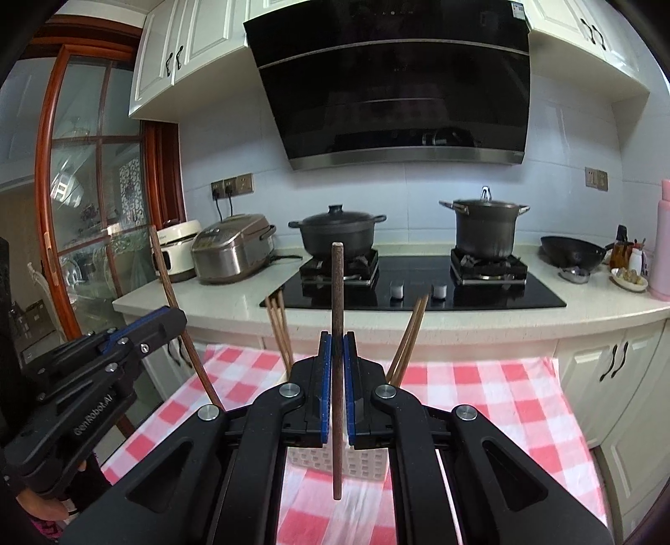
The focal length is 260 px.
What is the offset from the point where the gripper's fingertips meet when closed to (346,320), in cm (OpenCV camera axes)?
(2.0, 5.4, 41.5)

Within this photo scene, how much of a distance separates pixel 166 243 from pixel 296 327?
0.740m

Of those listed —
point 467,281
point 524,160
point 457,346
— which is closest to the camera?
point 457,346

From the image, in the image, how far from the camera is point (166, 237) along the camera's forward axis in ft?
2.884

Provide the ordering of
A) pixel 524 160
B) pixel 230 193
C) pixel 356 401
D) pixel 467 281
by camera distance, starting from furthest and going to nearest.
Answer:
pixel 230 193, pixel 524 160, pixel 467 281, pixel 356 401

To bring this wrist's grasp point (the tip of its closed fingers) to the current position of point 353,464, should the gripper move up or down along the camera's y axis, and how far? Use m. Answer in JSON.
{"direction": "down", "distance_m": 0.197}

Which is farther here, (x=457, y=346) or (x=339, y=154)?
(x=339, y=154)

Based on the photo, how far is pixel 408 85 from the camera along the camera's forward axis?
623mm

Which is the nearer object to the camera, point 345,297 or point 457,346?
point 457,346

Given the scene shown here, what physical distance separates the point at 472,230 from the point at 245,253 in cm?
73.0

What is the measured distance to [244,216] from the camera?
951 millimetres

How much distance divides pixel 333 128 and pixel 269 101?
0.818 ft

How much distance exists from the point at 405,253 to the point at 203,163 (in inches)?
42.90

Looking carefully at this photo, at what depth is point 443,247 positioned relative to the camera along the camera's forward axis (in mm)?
956

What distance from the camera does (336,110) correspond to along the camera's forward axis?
73.4 centimetres

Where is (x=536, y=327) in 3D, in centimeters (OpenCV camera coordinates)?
(41.4, 10.4, 41.0)

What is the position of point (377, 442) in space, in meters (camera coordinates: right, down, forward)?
(0.012, 0.047, 0.062)

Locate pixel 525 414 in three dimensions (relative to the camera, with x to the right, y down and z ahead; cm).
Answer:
(32.8, 23.8, 31.2)

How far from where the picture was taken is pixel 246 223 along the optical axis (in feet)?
2.880

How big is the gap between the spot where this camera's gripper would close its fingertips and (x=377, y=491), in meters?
0.284

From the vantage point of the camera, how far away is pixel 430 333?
1.557 feet

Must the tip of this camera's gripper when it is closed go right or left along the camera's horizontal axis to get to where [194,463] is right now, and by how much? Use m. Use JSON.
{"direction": "left", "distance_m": 0.035}

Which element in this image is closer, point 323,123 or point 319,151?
point 323,123

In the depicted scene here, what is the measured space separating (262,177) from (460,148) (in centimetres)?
83.6

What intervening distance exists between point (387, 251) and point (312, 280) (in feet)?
1.252

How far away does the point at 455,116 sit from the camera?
26.16 inches

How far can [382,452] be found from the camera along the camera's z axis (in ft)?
0.773
